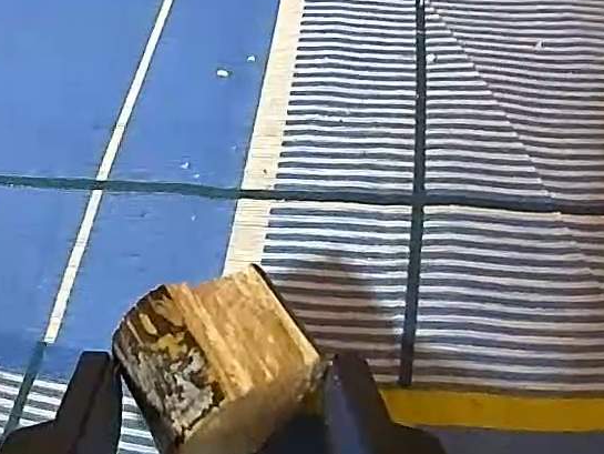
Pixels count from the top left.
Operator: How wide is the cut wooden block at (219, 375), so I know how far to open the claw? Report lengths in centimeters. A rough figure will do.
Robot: 3 centimeters
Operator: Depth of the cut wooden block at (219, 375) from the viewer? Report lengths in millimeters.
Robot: 102 millimeters
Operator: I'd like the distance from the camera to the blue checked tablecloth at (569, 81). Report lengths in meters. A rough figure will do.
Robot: 0.15 meters
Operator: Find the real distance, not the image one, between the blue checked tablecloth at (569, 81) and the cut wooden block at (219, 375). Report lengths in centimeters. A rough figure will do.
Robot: 11 centimeters
